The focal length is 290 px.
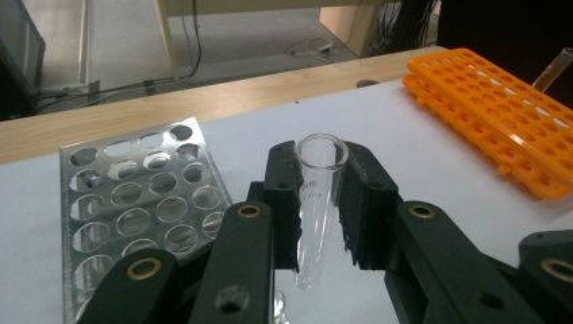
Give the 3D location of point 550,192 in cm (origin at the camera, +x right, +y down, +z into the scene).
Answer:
(27.7, 3.2, 30.5)

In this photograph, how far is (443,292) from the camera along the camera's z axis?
51mm

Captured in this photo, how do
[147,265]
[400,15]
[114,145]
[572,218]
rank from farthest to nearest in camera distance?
[400,15] → [572,218] → [114,145] → [147,265]

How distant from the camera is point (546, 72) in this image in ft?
1.088

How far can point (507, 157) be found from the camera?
13.06 inches

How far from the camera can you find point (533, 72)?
0.928 metres

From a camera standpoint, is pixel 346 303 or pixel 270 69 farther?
pixel 270 69

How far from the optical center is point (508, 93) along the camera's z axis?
1.219 feet

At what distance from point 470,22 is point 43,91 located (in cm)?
190.1

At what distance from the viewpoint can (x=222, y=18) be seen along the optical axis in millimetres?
2081

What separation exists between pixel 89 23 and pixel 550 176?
7.916ft

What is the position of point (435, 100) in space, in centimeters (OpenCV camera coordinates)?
(20.3, -8.4, 39.8)

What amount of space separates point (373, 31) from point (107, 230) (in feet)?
6.121

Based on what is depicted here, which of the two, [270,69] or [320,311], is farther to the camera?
[270,69]

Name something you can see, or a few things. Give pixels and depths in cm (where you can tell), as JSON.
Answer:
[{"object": "orange rack", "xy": [502, 114], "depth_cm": 34.1}, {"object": "metal tube rack", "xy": [137, 203], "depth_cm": 19.2}, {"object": "clear plastic test tube", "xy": [318, 203]}]

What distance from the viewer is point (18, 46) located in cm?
126.1

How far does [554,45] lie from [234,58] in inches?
56.09

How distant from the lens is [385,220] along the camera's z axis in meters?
0.082
